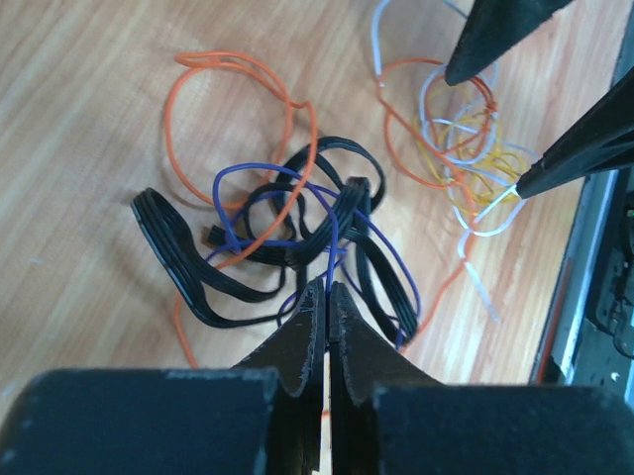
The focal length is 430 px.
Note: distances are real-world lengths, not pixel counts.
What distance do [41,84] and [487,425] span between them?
164 millimetres

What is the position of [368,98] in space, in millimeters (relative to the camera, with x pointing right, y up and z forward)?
(26, 71, 217)

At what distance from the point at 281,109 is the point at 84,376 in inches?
6.66

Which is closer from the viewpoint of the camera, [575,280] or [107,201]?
[107,201]

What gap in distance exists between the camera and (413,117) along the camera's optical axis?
0.23 metres

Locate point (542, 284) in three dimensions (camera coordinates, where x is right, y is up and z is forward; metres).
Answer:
(0.169, -0.035, 0.313)

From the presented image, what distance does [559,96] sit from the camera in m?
0.32

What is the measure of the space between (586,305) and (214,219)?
1.062 ft

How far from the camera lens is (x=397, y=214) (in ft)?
0.75

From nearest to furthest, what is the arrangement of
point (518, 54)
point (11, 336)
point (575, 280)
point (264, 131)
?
point (11, 336) < point (264, 131) < point (518, 54) < point (575, 280)

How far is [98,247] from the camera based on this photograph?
152mm

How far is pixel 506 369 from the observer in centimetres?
28.9

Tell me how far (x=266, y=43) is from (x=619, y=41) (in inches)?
14.43

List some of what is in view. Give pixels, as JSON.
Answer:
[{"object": "purple wire", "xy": [216, 189]}, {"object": "black ribbon cable", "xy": [163, 233]}]

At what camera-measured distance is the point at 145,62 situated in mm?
159

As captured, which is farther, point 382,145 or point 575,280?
point 575,280

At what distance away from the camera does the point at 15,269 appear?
13.9cm

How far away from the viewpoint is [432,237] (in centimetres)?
24.6
